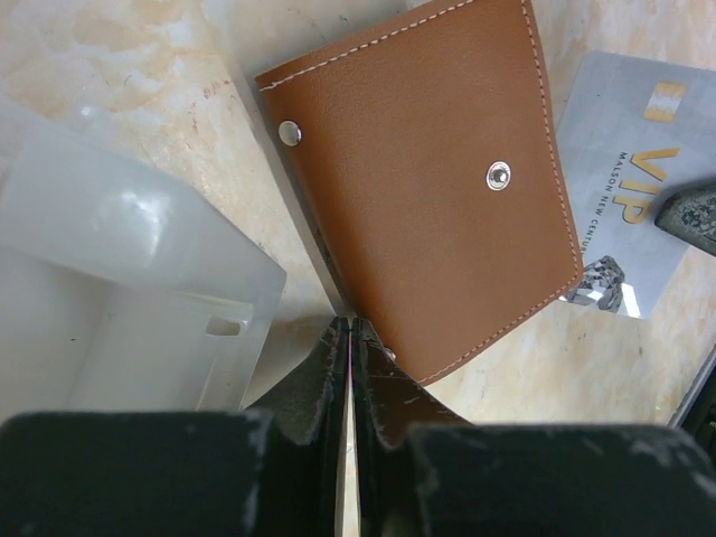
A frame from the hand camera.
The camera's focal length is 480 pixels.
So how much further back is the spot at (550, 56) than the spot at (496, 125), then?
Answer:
6.5 centimetres.
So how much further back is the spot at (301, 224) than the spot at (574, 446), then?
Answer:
10.9 centimetres.
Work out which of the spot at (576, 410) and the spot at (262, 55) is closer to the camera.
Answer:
The spot at (262, 55).
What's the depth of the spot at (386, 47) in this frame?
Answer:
12.4 centimetres.
